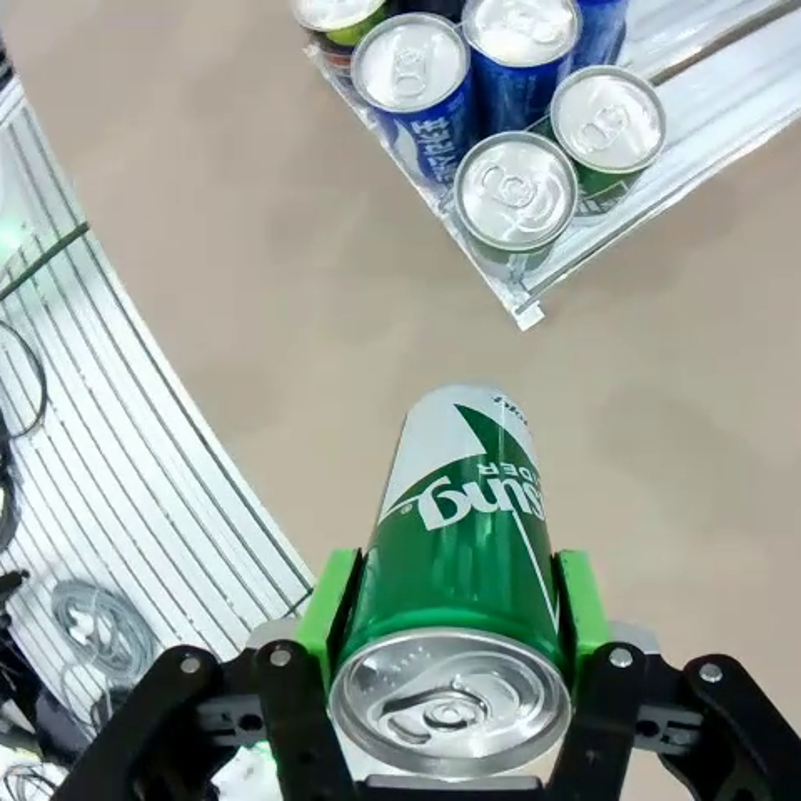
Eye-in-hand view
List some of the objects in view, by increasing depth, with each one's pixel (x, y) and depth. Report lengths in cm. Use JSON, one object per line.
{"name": "blue soda can", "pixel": [523, 49], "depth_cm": 22.9}
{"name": "blue soda can", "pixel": [413, 70], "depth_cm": 23.5}
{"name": "coiled gray cable", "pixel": [120, 646], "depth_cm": 59.5}

